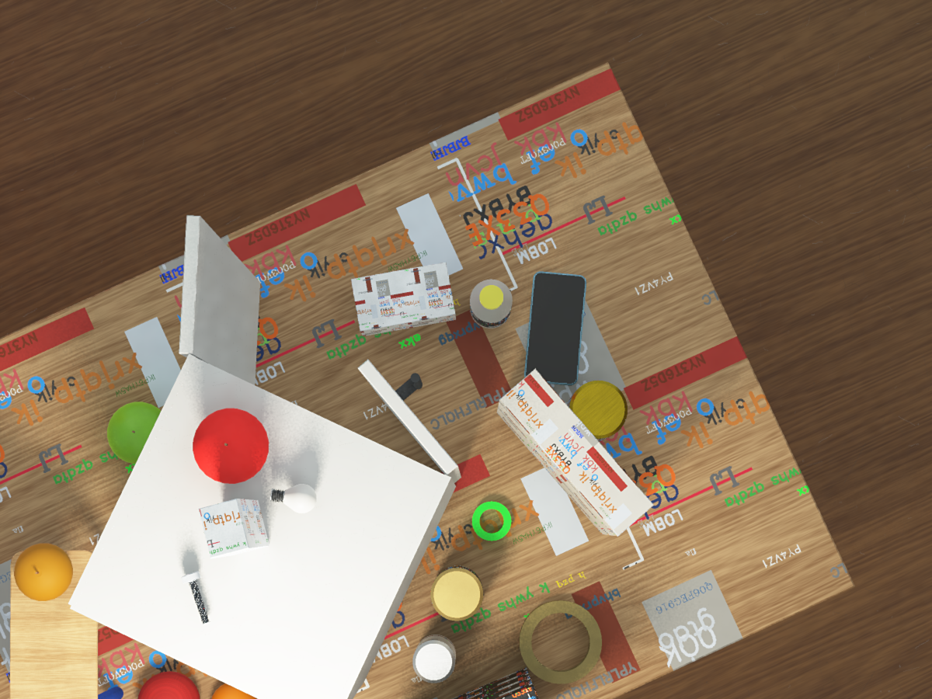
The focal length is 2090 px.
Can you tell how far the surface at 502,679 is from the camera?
2.70 meters

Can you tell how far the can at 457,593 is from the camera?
2.61 meters

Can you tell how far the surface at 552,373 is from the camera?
2.75 meters

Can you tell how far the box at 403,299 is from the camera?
2.69 meters

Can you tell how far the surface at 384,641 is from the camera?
2.73 meters

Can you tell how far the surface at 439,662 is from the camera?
2.59 meters

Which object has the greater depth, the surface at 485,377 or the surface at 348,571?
The surface at 485,377

